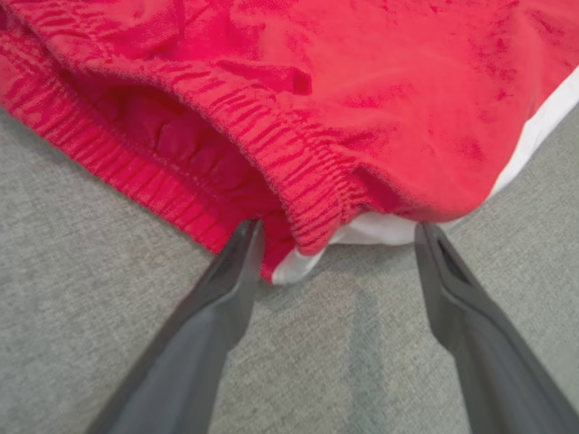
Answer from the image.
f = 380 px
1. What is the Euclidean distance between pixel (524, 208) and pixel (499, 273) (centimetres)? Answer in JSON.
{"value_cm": 4.4}
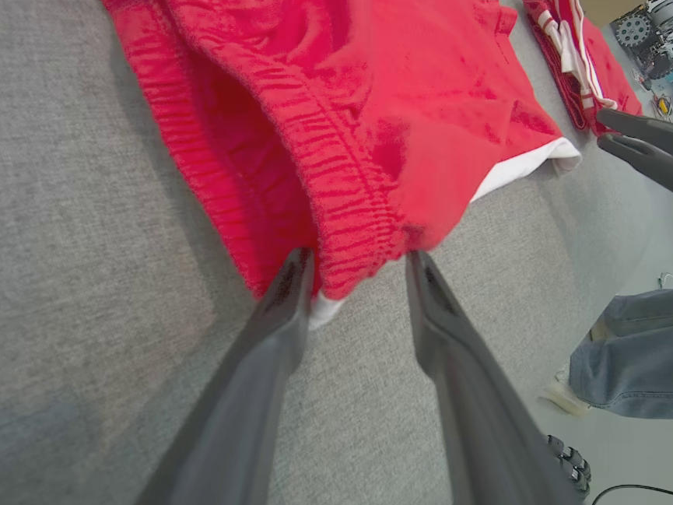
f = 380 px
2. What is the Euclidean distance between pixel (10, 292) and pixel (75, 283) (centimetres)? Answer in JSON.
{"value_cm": 1.4}
